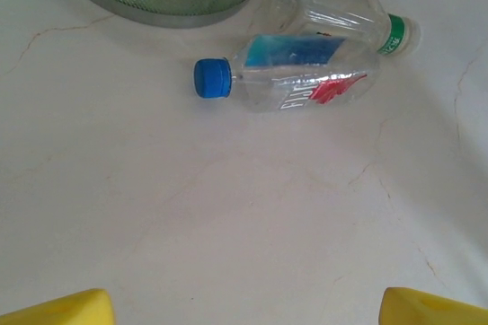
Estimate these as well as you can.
Query: Which is the more compact object in reality, the blue-capped bottle located at (x=280, y=72) or the blue cap located at (x=213, y=74)?
Result: The blue cap.
Query: Going from the blue label located at (x=270, y=50) to the blue cap located at (x=213, y=74), what are the camera-frame left/right, up/down and forward/back distances?
Result: 4.4 centimeters to the left, then 2.2 centimeters down, then 0.9 centimeters back.
